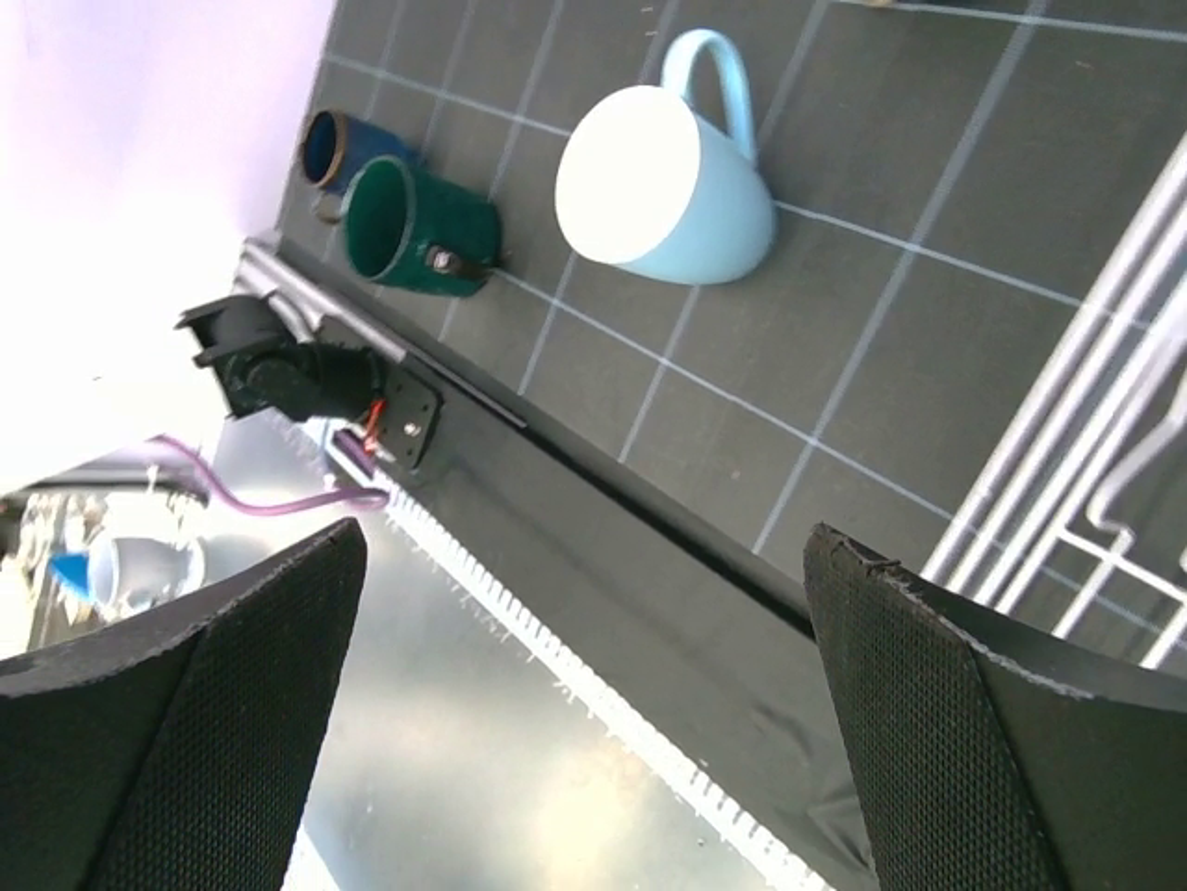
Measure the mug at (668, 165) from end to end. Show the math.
Actual size ≈ 11.1 cm
Edges: (555, 190), (756, 146)
Size in pixels = √((756 − 555)² + (190 − 146)²) = 206 px
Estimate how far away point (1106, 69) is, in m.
0.307
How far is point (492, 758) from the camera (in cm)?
53.2
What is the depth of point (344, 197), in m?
0.589
